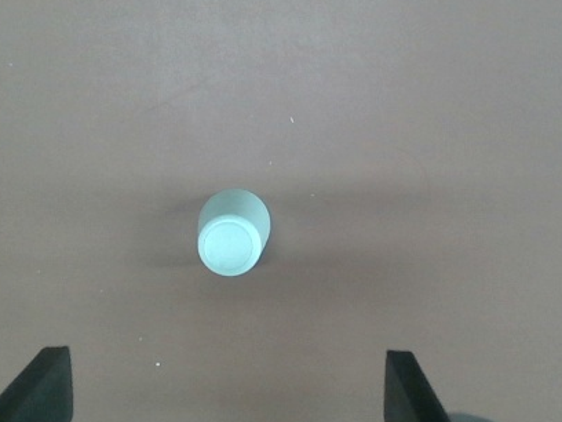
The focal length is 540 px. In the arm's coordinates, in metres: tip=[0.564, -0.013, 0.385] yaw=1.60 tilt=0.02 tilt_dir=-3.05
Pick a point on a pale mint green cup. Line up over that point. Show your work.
Pale mint green cup: at (233, 218)
Where the gripper would land: (255, 191)
Gap right in the picture ≈ -0.018 m
Gap up in the picture ≈ -0.012 m
Picture right, in the arm's axes = (cos(yaw), sin(yaw)) = (cos(1.60), sin(1.60)) = (-0.029, 1.000)
Picture up, in the arm's axes = (-sin(yaw), cos(yaw)) = (-1.000, -0.029)
Move = gap right × picture right + gap up × picture up = -0.018 × (-0.029, 1.000) + (-0.012) × (-1.000, -0.029) = (0.013, -0.018) m
Target = tip + move = (0.564, -0.013) + (0.013, -0.018) = (0.577, -0.031) m
Length of the move = √(0.013² + (-0.018)²) = 0.022 m
Already lined up (within 0.02 m)? 0.022 ≥ 0.02, so no
